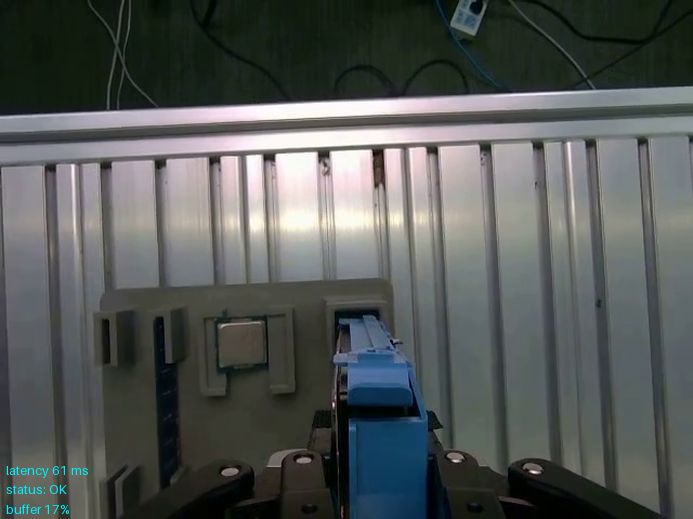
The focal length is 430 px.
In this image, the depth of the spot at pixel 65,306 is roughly 31.0 centimeters.
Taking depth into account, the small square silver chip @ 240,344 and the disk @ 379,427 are 19.4 centimeters apart.
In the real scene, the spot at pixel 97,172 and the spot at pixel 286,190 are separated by 13.9 centimeters, point to point.
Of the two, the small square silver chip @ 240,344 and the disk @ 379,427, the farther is the small square silver chip.
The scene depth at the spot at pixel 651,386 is 31.6 centimeters.
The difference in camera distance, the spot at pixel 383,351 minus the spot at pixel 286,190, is -16.9 centimeters.
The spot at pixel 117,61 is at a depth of 116.2 centimeters.
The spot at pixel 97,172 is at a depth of 31.2 centimeters.
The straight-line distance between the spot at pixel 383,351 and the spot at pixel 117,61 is 133.2 centimeters.
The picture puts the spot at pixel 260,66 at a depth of 115.9 centimeters.
